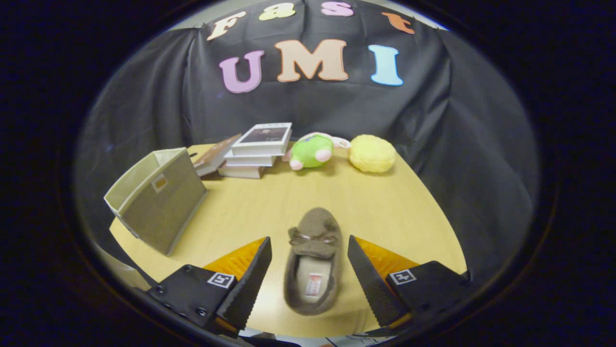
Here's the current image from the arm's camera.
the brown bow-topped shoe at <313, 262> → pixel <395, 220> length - 0.242 m.
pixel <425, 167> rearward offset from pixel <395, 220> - 0.417 m.
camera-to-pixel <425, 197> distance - 0.386 m.
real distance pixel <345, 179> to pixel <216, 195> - 0.393 m.
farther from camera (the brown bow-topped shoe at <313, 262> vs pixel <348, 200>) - Pixel <348, 200>.
